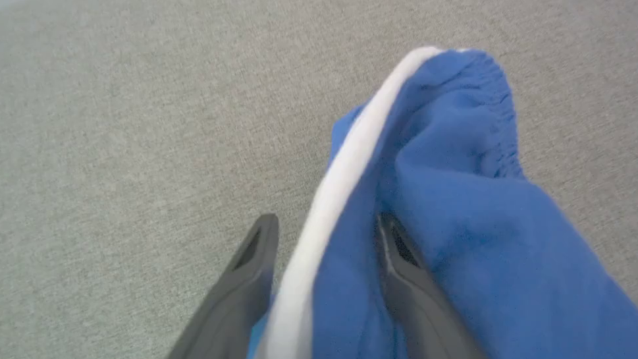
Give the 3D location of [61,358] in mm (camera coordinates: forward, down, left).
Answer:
(161, 88, 126)

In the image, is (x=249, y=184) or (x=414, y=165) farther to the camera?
(x=249, y=184)

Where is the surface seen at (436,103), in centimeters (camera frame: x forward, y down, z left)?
(11.1, -2.7, -4.1)

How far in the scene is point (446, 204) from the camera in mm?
92

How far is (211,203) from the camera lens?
0.174 m

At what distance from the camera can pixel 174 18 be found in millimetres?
223

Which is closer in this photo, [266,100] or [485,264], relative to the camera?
[485,264]

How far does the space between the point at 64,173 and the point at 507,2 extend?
0.958ft

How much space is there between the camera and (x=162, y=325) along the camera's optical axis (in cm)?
16.0

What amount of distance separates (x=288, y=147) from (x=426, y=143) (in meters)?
0.093

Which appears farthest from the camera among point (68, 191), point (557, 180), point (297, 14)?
point (297, 14)

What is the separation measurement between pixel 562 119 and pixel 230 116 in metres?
0.188

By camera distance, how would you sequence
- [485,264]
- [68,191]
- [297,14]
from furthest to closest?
[297,14], [68,191], [485,264]

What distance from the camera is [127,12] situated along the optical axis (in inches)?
9.08

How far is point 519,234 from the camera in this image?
3.41 inches

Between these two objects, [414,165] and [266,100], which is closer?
[414,165]

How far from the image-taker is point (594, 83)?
0.176 meters

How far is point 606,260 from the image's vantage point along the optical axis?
0.496 feet

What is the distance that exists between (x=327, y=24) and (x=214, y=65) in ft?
0.249

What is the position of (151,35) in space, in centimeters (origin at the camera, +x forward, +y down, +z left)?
(22.0, -9.6, 11.2)

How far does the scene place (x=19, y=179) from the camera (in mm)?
194

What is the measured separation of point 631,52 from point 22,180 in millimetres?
377

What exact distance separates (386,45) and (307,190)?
4.05 inches
